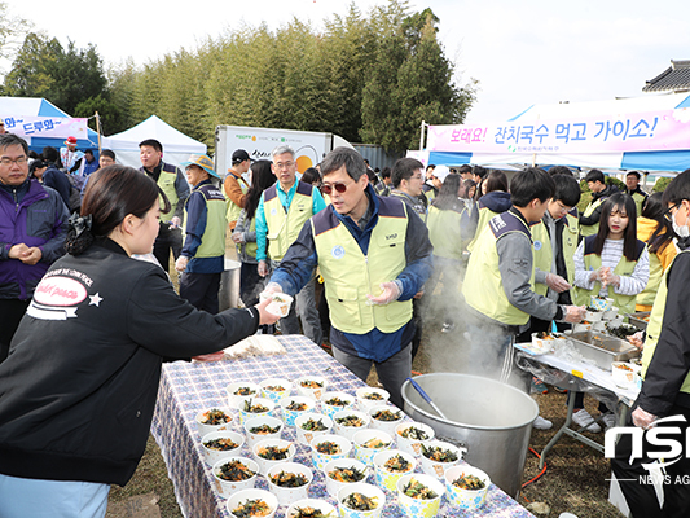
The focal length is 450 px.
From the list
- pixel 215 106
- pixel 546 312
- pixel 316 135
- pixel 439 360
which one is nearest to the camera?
pixel 546 312

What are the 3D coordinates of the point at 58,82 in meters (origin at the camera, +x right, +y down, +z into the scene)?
(-20.66, -12.77, 32.63)

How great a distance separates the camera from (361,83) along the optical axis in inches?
907

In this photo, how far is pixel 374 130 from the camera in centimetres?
2197

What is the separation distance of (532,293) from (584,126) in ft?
18.3

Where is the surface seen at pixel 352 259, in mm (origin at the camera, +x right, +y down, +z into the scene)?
(46, 4, 2625)

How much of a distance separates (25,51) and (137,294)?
90.4 feet

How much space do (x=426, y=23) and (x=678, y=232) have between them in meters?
23.7

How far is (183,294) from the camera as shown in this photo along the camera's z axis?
5.07m

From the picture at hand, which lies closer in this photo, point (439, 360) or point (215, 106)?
point (439, 360)

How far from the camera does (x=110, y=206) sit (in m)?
1.47

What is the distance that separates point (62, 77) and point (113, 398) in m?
39.6

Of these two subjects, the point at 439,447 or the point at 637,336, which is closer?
the point at 439,447

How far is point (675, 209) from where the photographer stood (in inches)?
90.9

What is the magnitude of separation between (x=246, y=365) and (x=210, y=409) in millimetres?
659

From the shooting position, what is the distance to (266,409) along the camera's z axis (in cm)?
206

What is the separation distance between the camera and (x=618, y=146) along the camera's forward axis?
268 inches

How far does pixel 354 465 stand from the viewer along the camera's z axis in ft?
5.24

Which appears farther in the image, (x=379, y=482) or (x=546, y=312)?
(x=546, y=312)

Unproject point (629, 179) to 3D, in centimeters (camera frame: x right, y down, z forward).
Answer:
(538, -150, 851)

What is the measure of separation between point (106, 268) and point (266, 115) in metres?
19.1

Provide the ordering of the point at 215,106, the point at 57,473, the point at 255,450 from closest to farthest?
1. the point at 57,473
2. the point at 255,450
3. the point at 215,106

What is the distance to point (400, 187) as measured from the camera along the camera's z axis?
4.81m
